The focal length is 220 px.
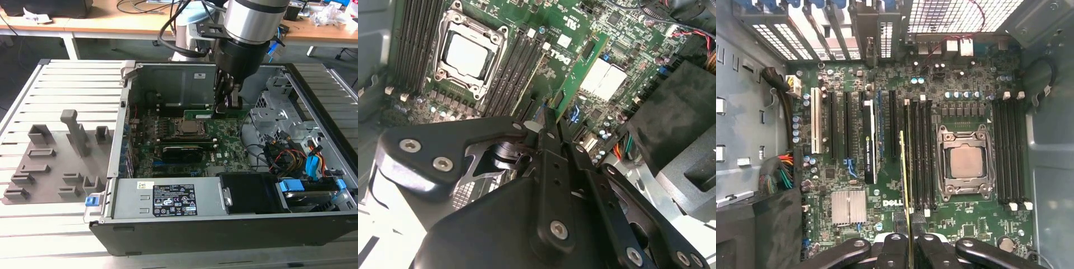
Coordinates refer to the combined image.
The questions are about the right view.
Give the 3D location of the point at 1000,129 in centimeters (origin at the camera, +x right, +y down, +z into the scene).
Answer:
(14.9, -1.1, 30.9)

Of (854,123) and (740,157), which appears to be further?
(854,123)

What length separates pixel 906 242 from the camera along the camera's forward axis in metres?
0.107

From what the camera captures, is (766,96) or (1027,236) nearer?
(766,96)

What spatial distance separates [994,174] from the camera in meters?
0.299

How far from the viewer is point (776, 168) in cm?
23.6

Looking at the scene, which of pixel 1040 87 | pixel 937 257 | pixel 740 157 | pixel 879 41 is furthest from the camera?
pixel 1040 87

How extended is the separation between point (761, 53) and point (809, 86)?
0.071 meters

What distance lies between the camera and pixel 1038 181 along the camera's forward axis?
291 mm

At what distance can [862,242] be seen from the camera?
100 mm

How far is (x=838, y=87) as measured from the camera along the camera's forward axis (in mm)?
303

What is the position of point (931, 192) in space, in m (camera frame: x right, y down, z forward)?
(0.050, 0.072, 0.296)

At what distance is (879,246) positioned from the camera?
105 millimetres

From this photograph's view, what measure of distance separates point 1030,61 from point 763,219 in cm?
35.6

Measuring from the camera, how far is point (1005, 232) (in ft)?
0.985

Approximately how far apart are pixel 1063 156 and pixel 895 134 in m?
0.198

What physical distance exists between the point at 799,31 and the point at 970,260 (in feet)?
0.798
